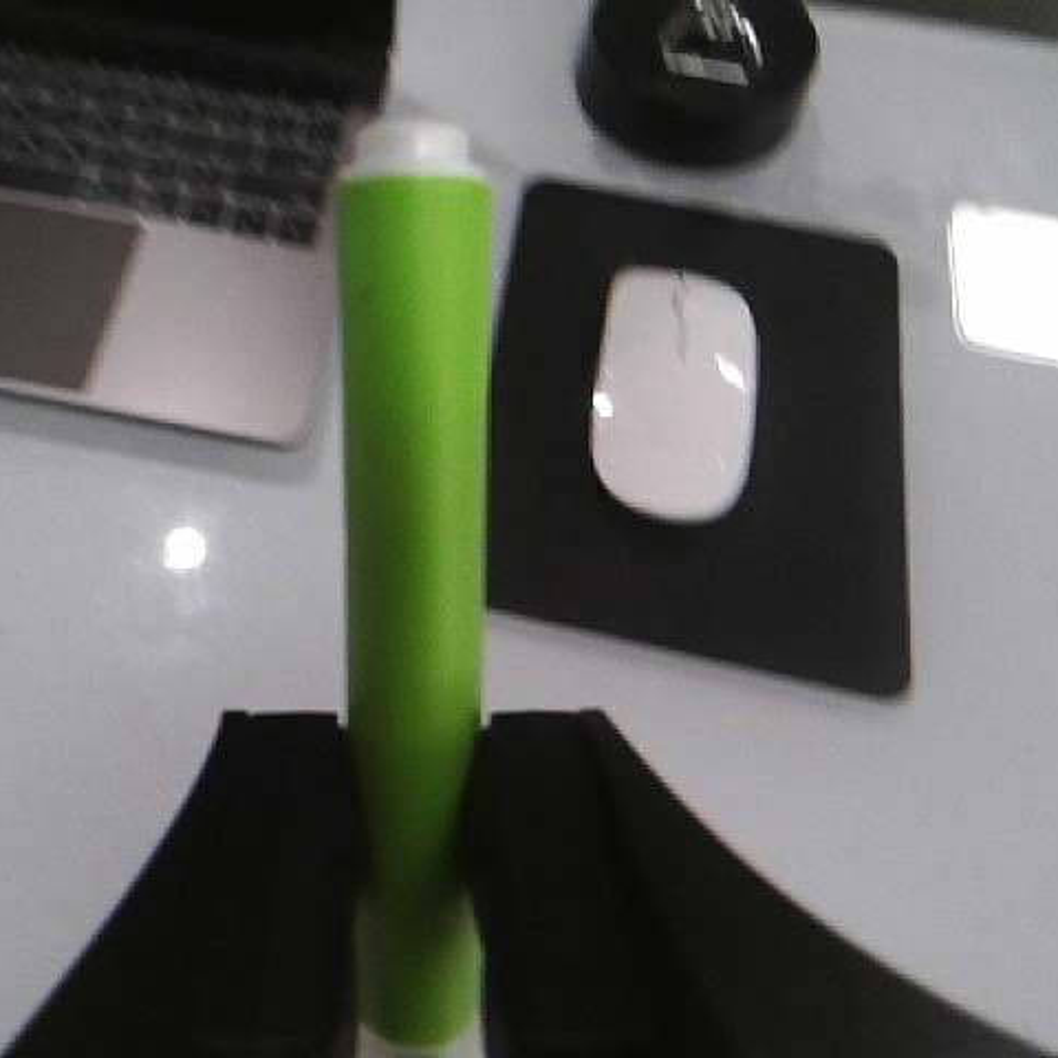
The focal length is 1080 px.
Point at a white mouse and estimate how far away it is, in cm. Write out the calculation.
Position in the image: (675, 375)
Edges: (596, 385), (755, 406)
Span in pixels = √((755 - 596)² + (406 - 385)²) = 160 px
Actual span ≈ 6.0 cm
Distance from the camera = focal length × actual span / span in pixels = 1080 × 6.0 / 160 = 40.5 cm
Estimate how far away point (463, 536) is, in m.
0.100
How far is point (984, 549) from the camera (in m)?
0.408
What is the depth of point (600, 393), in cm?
41.0
